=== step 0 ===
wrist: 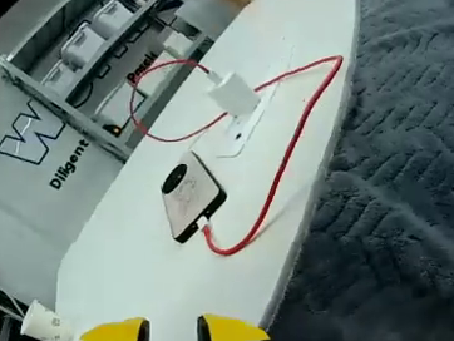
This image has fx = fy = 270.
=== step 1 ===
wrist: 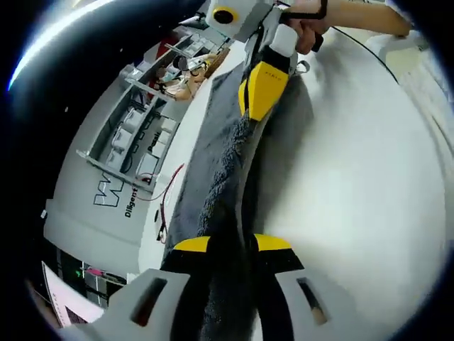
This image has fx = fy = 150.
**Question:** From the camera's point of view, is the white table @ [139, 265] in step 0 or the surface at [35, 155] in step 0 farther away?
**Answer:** The surface at [35, 155] in step 0.

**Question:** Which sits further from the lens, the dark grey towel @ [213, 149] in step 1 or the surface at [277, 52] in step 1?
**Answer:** The dark grey towel @ [213, 149] in step 1.

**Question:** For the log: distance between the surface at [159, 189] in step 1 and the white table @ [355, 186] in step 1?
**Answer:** About 812 mm.

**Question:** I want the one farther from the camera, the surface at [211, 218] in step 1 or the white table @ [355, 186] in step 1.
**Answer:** The surface at [211, 218] in step 1.

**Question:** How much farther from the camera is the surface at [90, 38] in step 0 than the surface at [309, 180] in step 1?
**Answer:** 1531 mm.

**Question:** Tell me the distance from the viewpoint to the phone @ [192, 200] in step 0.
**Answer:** About 314 mm.

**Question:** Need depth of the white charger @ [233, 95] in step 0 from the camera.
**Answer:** About 357 mm.

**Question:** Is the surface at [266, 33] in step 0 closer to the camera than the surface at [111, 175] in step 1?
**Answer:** Yes.

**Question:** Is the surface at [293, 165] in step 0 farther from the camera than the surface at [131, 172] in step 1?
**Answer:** No.

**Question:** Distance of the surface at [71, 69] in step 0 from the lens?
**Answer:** About 1738 mm.

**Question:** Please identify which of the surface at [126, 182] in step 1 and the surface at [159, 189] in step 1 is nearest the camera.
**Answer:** The surface at [159, 189] in step 1.

